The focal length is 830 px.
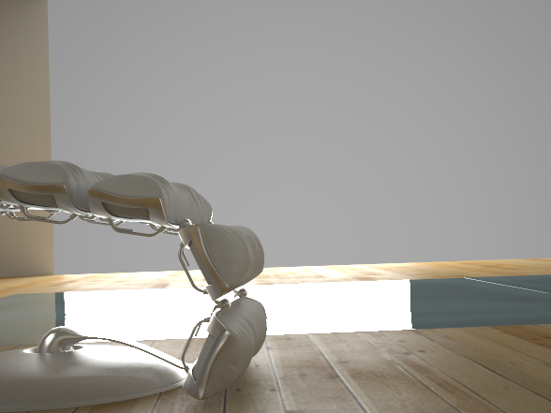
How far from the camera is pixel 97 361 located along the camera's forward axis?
1.54 metres

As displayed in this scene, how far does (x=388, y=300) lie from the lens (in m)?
3.37

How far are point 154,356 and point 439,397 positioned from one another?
562 mm

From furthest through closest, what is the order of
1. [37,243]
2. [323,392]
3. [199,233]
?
[37,243]
[323,392]
[199,233]

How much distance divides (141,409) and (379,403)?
0.38 meters

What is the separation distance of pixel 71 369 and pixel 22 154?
242 inches

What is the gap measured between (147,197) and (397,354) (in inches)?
30.7

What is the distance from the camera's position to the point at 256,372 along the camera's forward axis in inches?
66.3

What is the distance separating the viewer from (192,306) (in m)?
3.37

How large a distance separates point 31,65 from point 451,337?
19.8 feet

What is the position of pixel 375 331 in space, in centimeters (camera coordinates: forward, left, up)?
(230, -28, -35)

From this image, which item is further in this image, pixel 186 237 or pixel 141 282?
pixel 141 282

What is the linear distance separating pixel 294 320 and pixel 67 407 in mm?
1354

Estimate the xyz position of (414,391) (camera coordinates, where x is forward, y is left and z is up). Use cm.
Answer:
(142, -24, -32)

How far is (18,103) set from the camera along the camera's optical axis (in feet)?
24.0

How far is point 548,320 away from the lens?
2.42 m

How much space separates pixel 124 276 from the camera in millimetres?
6480

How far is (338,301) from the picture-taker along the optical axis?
3.40m

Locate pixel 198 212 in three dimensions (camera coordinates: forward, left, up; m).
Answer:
(1.72, 0.16, -0.01)

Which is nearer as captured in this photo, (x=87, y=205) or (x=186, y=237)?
(x=186, y=237)

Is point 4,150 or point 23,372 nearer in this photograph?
point 23,372

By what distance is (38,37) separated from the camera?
24.1 ft

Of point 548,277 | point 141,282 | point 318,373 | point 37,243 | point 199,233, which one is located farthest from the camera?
point 37,243
